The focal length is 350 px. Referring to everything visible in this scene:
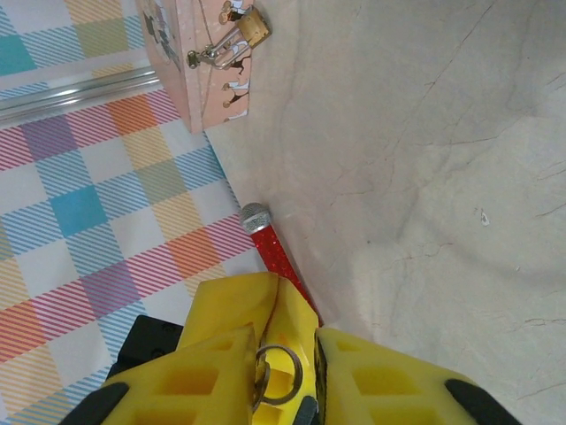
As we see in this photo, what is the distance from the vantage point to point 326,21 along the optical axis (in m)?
0.281

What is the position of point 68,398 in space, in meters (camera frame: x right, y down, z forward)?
(-0.380, 0.334, 0.622)

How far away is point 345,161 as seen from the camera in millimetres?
334

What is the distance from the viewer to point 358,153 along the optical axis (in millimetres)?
311

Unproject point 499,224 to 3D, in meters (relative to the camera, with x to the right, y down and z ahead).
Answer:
(0.137, 0.007, 0.215)

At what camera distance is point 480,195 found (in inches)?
8.60

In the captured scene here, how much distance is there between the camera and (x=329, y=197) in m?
0.387

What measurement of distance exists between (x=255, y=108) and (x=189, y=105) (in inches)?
3.48

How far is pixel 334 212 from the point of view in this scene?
1.283 ft

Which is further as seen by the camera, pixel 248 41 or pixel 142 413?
pixel 248 41

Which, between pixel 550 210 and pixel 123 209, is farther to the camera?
pixel 123 209

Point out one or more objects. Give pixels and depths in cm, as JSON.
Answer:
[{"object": "case", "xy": [190, 72], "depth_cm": 39.0}, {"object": "padlock", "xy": [254, 27], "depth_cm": 35.5}]

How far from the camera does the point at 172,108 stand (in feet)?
2.716

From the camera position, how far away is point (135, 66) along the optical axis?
0.783 m

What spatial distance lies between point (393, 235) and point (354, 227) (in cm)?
5.9

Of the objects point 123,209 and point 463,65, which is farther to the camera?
point 123,209

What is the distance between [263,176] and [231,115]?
0.350 ft

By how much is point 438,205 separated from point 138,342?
0.703 feet
